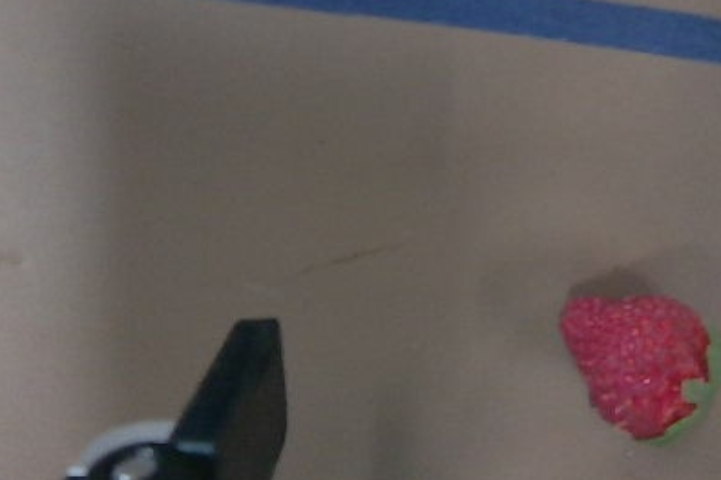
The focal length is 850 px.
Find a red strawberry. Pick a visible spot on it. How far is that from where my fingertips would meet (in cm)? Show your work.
Where the fingertips would meet: at (536, 344), depth ≈ 15.9 cm
Red strawberry: at (636, 345), depth ≈ 18.2 cm
Ahead = object depth - fingertip depth = 18.2 - 15.9 = 2.3 cm
Right of the fingertips ≈ 2.3 cm
Down from the fingertips ≈ 0.6 cm
Distance = sqrt(ahead^2 + right^2 + down^2) = sqrt(2.3^2 + 2.3^2 + 0.6^2) = 3.3 cm
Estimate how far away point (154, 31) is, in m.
0.18
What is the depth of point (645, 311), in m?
0.19
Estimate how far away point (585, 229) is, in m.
0.20
